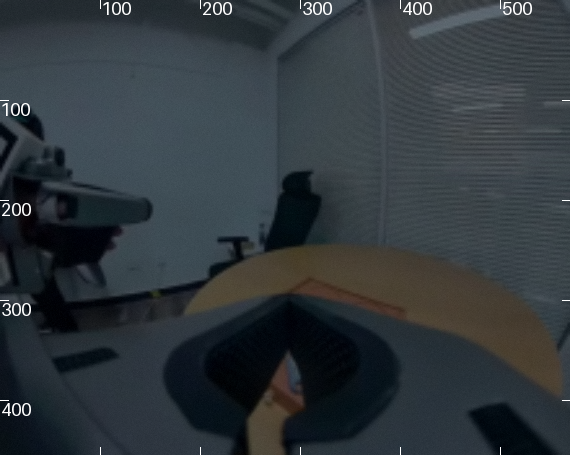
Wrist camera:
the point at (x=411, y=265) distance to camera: 0.69m
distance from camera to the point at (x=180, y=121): 1.48m
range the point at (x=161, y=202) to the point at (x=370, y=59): 1.96m
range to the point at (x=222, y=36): 1.42m
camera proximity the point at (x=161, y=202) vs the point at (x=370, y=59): the point at (x=370, y=59)
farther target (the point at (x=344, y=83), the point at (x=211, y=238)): the point at (x=211, y=238)
